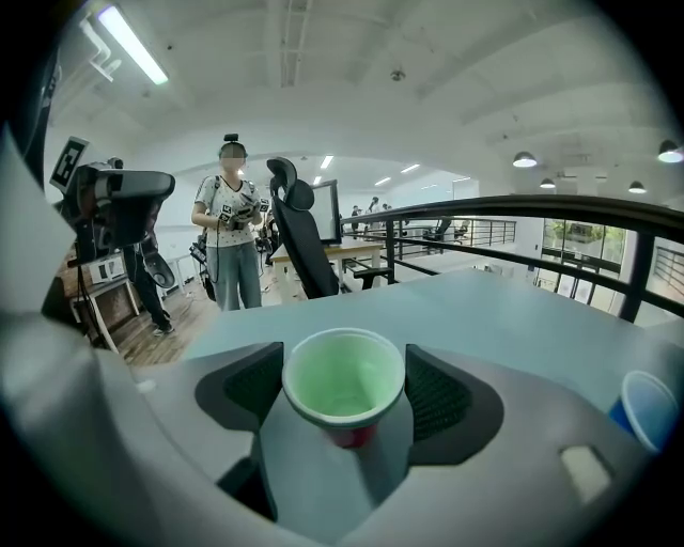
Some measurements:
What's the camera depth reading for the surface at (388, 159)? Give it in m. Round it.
About 2.7 m from the camera.
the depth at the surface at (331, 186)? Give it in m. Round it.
About 1.1 m.
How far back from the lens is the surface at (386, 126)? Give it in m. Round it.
Approximately 2.5 m.
